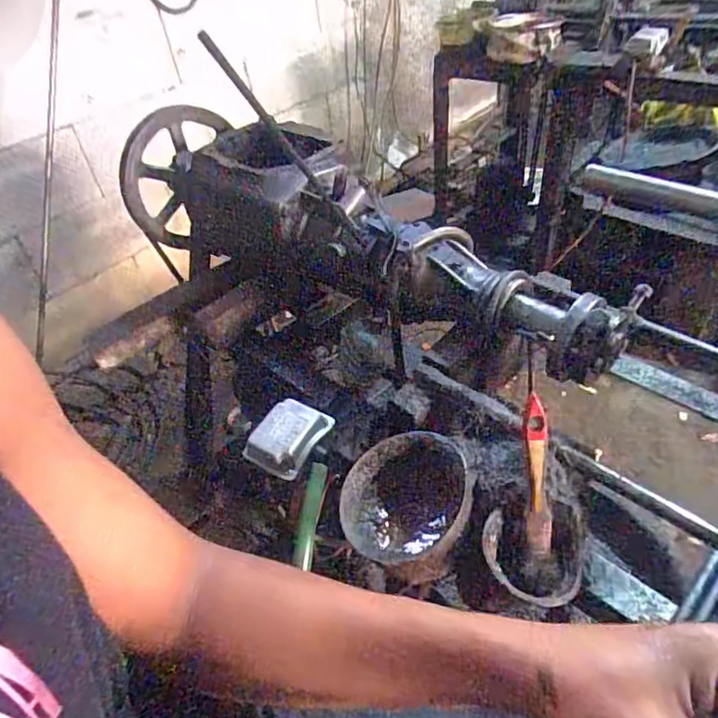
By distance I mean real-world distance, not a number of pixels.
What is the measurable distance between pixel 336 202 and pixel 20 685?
0.574 metres

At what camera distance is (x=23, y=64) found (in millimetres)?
1312

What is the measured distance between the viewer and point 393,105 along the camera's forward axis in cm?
248.9

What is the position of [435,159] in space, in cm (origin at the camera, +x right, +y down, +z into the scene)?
(35.7, -92.8, 254.7)

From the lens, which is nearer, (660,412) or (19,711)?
(19,711)

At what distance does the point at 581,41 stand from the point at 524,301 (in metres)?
1.265

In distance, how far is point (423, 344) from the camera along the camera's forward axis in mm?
694

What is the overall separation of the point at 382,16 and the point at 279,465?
7.515ft

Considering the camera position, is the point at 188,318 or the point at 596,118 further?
the point at 596,118

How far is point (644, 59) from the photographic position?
1.210 meters

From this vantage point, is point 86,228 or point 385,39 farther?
point 385,39

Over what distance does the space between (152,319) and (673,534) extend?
27.89 inches

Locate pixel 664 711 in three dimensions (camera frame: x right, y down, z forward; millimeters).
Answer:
(124, 143, 222)

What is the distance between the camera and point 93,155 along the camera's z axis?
1.582 m

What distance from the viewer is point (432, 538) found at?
512 millimetres

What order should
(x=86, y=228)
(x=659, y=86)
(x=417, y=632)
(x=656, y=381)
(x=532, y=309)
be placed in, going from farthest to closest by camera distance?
(x=86, y=228), (x=659, y=86), (x=656, y=381), (x=532, y=309), (x=417, y=632)

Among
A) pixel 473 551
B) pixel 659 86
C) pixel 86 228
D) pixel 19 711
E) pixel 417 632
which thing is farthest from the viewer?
pixel 86 228

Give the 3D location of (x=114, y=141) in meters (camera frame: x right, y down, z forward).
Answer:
(-0.710, -0.631, 1.593)

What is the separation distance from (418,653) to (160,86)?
5.691ft

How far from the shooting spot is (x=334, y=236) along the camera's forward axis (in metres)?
0.695

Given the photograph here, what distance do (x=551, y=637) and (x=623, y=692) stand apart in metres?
0.041

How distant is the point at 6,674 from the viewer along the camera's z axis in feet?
0.758

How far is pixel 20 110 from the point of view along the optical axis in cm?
138.6
